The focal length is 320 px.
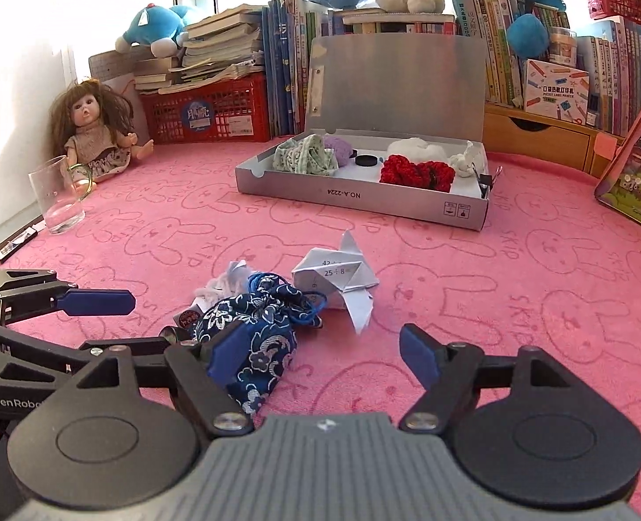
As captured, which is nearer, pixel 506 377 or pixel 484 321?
pixel 506 377

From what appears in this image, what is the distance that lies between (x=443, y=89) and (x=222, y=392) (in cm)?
54.3

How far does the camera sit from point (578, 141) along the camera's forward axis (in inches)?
15.71

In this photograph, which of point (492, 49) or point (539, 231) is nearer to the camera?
point (539, 231)

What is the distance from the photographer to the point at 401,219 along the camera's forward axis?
33.1 centimetres

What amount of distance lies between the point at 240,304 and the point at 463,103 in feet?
1.537

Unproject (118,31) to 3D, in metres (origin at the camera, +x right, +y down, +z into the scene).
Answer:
(-0.533, -0.587, 0.574)

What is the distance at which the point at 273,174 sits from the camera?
37.1 centimetres

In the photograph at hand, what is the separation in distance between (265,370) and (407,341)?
8.8cm

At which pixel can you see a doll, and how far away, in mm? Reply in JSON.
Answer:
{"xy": [98, 131], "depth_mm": 527}

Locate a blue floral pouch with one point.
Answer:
[252, 334]

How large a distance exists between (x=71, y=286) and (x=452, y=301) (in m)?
0.273

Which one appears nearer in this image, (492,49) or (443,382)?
(443,382)

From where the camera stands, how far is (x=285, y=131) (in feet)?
2.075

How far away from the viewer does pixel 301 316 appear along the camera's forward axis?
0.668ft

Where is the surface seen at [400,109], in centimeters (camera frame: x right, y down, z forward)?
(13.5, -25.4, 49.9)

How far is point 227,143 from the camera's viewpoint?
66.1cm

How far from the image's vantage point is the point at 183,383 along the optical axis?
7.1 cm

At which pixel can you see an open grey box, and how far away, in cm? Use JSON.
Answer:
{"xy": [358, 197], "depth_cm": 34.1}

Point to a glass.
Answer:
(60,201)

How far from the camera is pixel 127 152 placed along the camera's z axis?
57.6cm
